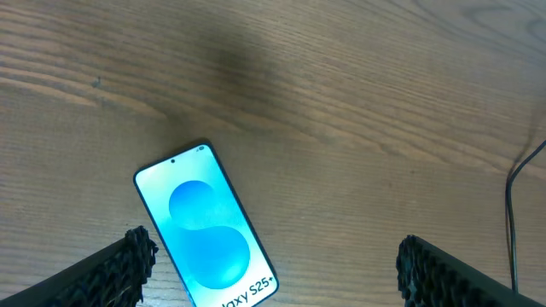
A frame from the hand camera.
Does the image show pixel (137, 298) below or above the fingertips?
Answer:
below
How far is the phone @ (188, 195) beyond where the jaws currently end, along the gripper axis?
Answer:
about 0.140 metres
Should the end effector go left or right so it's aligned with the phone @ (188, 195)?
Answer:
left
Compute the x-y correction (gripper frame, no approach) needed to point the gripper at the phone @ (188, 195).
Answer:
left: 0.078 metres, down: 0.074 metres
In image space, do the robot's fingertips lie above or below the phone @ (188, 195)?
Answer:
below
